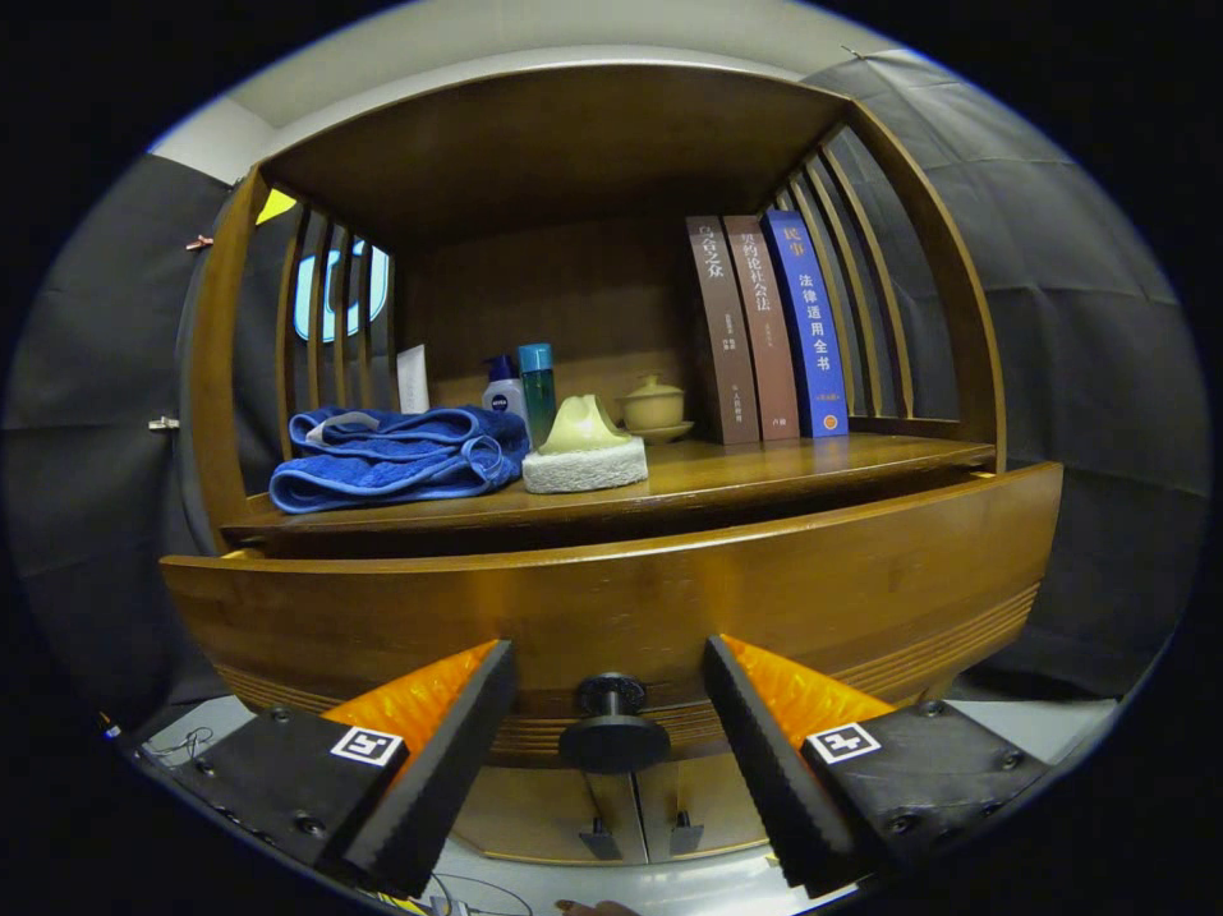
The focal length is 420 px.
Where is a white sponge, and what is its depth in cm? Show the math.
Location: (605, 468)
Endpoints: (523, 477), (645, 458)
Span in the image = sqrt((645 - 523)^2 + (477 - 458)^2) = 123 px
True span: about 7.1 cm
Depth = focal length * true span / span in the image = 420 * 7.1 / 123 = 24.2 cm
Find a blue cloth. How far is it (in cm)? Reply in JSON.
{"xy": [389, 458], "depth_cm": 24.9}
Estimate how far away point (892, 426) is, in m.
0.304
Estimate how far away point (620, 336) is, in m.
0.518
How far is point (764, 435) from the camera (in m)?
0.374
